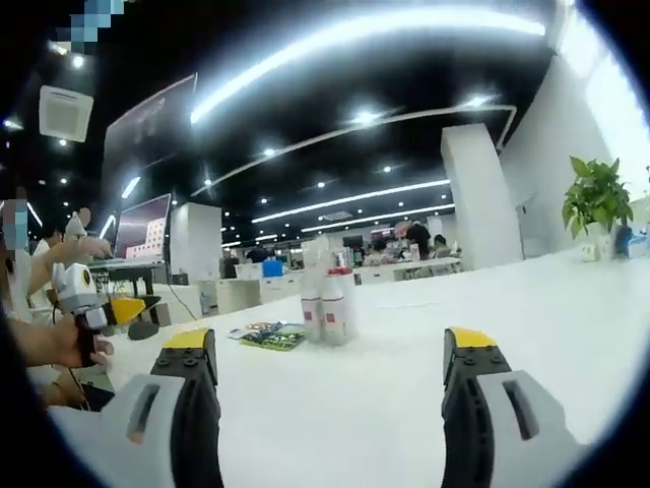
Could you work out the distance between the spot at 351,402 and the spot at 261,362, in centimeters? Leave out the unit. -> 17.2
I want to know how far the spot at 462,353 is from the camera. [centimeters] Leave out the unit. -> 7.8
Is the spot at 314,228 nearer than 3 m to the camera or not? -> no
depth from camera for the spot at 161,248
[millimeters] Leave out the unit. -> 548
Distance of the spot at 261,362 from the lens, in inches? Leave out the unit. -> 11.2
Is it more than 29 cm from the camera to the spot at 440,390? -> no
